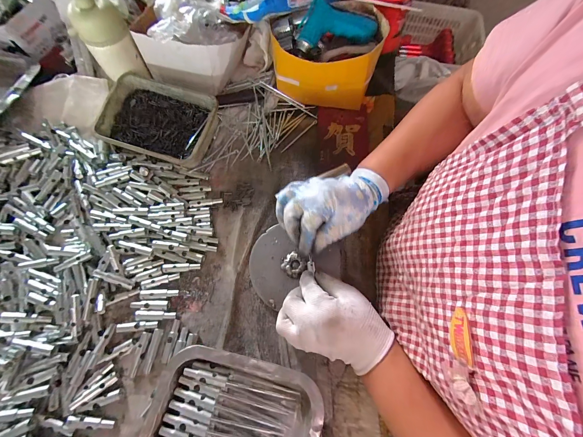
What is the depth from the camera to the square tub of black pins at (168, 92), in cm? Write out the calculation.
Opposite edges: (104, 102), (213, 136)
Real size across the line of sight ~ 18.5 cm
Size in pixels = sqrt((213 - 104)**2 + (136 - 102)**2) = 114 px
Focal length ~ 250 px
Distance from the camera = focal length * real size / size in pixels = 250 * 18.5 / 114 = 40.6 cm
